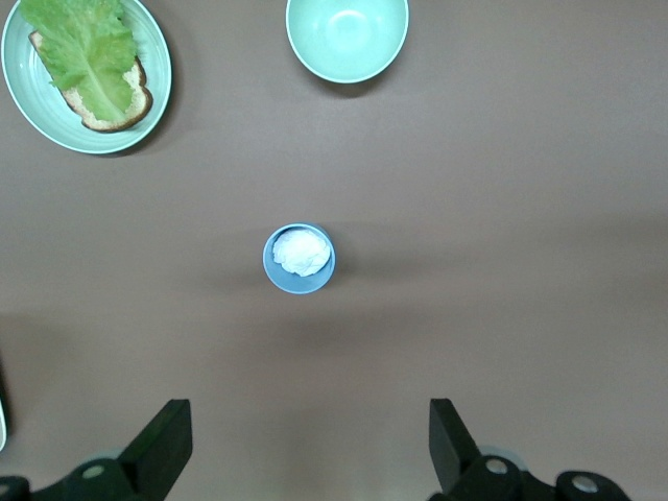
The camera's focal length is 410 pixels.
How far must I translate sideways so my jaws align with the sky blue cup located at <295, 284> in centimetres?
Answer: left: 4.2
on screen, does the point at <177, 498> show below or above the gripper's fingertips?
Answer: below
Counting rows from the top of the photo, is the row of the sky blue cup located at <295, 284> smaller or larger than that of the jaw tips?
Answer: smaller
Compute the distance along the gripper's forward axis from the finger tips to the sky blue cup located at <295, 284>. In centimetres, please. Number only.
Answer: 34.3
